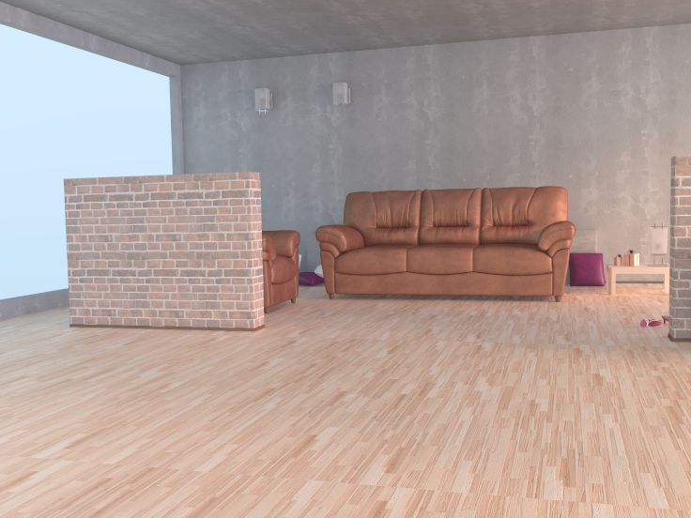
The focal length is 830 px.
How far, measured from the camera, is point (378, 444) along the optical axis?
112 inches

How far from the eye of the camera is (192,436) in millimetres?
2947

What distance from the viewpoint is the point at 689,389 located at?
3.62m

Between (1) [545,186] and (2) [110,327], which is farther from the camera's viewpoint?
(1) [545,186]

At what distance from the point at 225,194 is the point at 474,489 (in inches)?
138

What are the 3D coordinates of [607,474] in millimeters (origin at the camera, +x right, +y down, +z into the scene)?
(776, 639, 2500)

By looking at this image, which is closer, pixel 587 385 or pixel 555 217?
pixel 587 385

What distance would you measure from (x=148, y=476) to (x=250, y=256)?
3.06 metres

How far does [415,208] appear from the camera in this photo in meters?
7.85

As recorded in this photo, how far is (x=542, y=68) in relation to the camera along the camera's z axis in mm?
8471

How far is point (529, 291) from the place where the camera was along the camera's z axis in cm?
693

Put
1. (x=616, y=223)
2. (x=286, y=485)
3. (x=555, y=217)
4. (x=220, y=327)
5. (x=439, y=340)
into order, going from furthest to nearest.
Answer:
(x=616, y=223) → (x=555, y=217) → (x=220, y=327) → (x=439, y=340) → (x=286, y=485)

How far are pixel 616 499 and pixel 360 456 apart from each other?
796 mm

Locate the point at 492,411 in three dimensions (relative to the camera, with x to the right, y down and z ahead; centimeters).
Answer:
(57, 60, 327)

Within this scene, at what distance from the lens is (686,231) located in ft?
15.8

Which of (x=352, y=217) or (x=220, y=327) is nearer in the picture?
(x=220, y=327)

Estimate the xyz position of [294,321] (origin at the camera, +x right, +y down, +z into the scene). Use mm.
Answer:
(-369, 450, 5972)

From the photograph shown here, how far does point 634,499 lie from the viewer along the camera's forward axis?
229 centimetres

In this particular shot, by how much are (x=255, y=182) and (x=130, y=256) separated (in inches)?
40.5

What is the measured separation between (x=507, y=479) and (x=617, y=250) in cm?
639

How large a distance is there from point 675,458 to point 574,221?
6.05 meters

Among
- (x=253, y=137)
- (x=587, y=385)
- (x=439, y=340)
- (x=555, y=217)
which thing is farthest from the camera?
(x=253, y=137)

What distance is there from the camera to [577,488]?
7.80ft
